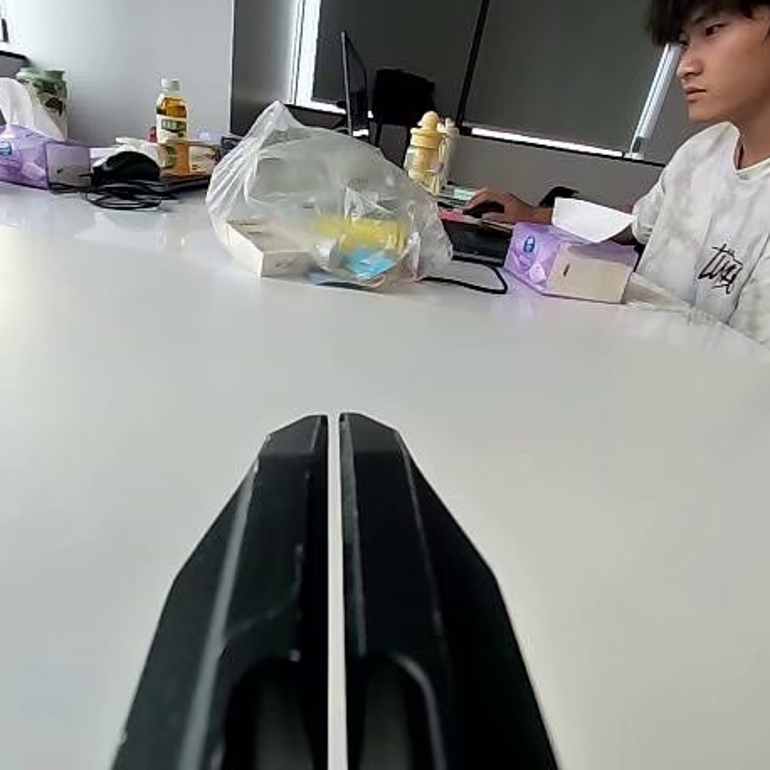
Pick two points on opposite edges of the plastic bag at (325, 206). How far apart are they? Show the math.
Real span ≈ 26.3 cm
Endpoints: (224, 159), (447, 263)
Span in pixels = sqrt((447 - 224)^2 + (263 - 159)^2) = 246 px
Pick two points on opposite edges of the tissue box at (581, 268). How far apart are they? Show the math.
Real span ≈ 15.1 cm
Endpoints: (509, 250), (628, 281)
Span in pixels = sqrt((628 - 509)^2 + (281 - 250)^2) = 123 px
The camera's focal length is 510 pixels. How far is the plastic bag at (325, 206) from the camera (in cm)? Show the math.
Depth = focal length * real span / span in pixels = 510 * 26.3 / 246 = 54.5 cm
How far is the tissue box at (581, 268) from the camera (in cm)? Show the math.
Depth = focal length * real span / span in pixels = 510 * 15.1 / 123 = 62.6 cm
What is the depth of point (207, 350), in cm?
33.2
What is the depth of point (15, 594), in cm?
15.1
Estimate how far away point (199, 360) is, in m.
0.318
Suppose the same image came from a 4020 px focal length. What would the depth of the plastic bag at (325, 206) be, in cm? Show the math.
Depth = focal length * real span / span in pixels = 4020 * 26.3 / 246 = 429.8 cm
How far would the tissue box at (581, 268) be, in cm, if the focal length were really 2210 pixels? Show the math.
Depth = focal length * real span / span in pixels = 2210 * 15.1 / 123 = 271.3 cm
